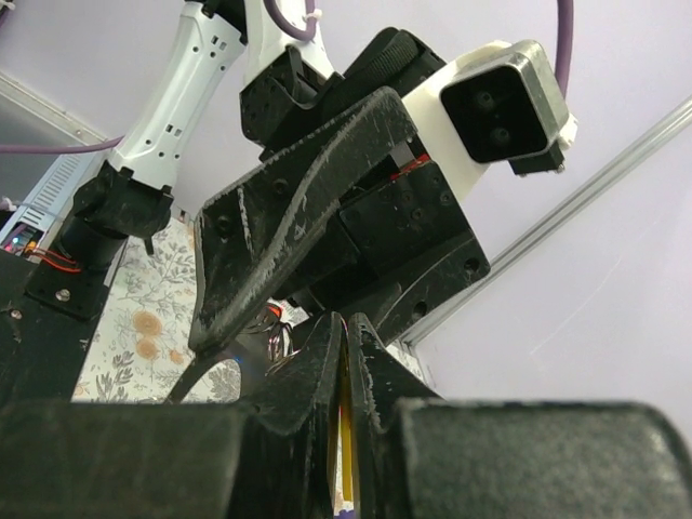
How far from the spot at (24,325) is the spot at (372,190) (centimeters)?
43.1 cm

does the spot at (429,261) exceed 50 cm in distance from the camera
no

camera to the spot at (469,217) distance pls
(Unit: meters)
1.018 m

